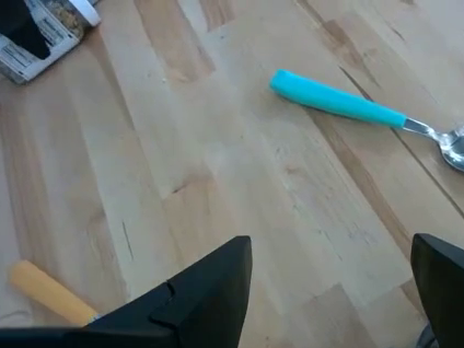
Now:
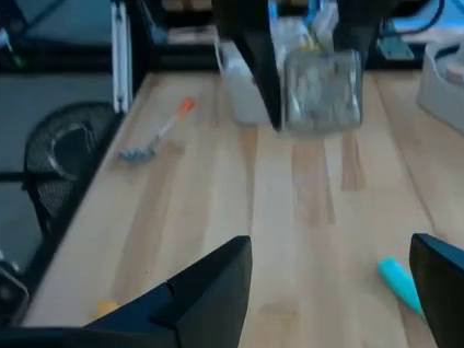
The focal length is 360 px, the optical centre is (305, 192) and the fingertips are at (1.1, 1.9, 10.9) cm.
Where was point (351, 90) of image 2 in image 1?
out of view
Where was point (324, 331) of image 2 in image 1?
[243, 176]
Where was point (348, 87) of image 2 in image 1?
out of view
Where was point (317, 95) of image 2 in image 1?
out of view
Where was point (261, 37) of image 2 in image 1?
out of view
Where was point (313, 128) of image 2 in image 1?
out of view
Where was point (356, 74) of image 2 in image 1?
out of view
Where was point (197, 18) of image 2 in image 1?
out of view
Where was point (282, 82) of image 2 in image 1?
out of view
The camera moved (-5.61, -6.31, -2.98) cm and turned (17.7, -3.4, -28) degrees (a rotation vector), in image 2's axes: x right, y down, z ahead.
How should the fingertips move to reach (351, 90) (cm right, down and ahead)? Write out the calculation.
Match in image 1: out of view, so can't triangulate
Depth by eye: about 19.1 cm
Right of the camera = (x - centre x) * depth / focal length = (351 - 305) * 19.1 / 360 = 2.4 cm
Down from the camera = (y - centre y) * depth / focal length = (90 - 192) * 19.1 / 360 = -5.4 cm
Offset = (right, down, depth) - fingertips = (2.4, -5.4, 19.1) - (1.1, 1.9, 10.9) = (1.3, -7.3, 8.2) cm
Between the fingers? no
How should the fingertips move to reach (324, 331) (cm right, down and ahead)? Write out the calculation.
Match in image 1: (243, 176)
Lens distortion: small
With the camera's turn undone = (243, 176) rotated by (-17.7, 3.4, 28) degrees = (251, 262)
Parallax in x = 251 - 324 = -73 px
Pixels from centre = 251 - 305 = -54 px
Depth = (focal length * move right - pixels from centre * move ahead) / parallax = (360 * (-5.61) - (-54) * (-2.98)) / (-73) = (-2019.6 - 160.92) / (-73) = -2180.52 / (-73) = 29.9 cm
Right of the camera = (x - centre x) * depth / focal length = (324 - 305) * 29.9 / 360 = 1.6 cm
Down from the camera = (y - centre y) * depth / focal length = (331 - 192) * 29.9 / 360 = 11.5 cm
Offset = (right, down, depth) - fingertips = (1.6, 11.5, 29.9) - (1.1, 1.9, 10.9) = (0.5, 9.6, 19.0) cm
Between the fingers? no
